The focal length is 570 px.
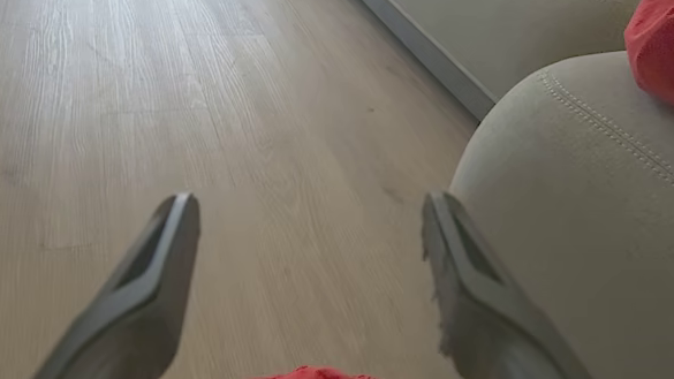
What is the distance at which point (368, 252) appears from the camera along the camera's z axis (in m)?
0.798

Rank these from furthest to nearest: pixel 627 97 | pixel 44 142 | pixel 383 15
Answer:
pixel 383 15 → pixel 44 142 → pixel 627 97

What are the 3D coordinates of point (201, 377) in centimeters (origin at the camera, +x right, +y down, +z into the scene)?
(-14.6, 20.0, 61.6)

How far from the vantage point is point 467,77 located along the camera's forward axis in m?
1.041

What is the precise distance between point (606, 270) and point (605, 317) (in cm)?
3.8

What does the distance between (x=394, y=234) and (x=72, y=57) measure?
29.50 inches

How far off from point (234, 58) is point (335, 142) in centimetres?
35.4

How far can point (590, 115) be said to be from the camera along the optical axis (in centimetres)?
49.2

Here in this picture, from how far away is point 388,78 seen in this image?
1213mm

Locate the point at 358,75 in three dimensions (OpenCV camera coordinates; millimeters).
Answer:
(46, -249, 1212)

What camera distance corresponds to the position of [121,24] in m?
1.247

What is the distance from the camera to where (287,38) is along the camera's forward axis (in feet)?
4.277

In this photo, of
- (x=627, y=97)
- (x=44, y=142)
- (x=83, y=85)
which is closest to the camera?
(x=627, y=97)

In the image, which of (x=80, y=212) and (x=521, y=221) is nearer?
(x=521, y=221)

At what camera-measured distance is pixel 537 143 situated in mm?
523

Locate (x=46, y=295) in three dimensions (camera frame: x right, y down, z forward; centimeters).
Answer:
(-34.3, 12.5, 66.7)

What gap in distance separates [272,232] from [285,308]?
5.17 inches

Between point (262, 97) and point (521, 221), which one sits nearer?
point (521, 221)

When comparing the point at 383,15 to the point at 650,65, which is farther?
the point at 383,15

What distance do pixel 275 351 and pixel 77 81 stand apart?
0.687m

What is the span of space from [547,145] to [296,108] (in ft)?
2.067

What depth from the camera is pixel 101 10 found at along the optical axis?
1292mm

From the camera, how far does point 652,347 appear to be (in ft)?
1.398
